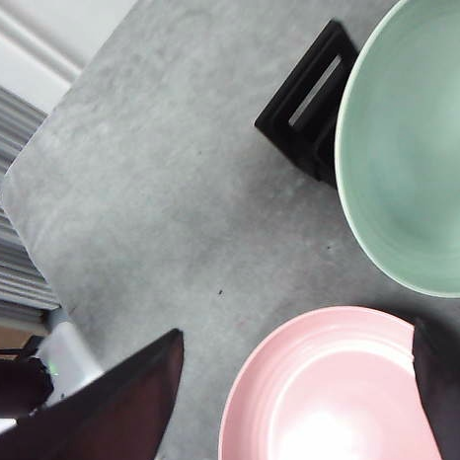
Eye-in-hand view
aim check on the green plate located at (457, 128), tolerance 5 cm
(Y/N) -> N
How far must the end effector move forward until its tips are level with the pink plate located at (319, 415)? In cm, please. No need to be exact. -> 17 cm
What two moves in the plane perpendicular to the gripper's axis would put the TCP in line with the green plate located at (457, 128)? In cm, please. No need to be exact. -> 11 cm right, then 3 cm up
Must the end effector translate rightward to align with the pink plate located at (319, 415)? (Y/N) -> Y
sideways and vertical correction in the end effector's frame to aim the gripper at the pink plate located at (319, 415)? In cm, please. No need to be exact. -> 2 cm right, then 19 cm down
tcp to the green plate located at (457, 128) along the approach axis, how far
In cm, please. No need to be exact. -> 20 cm
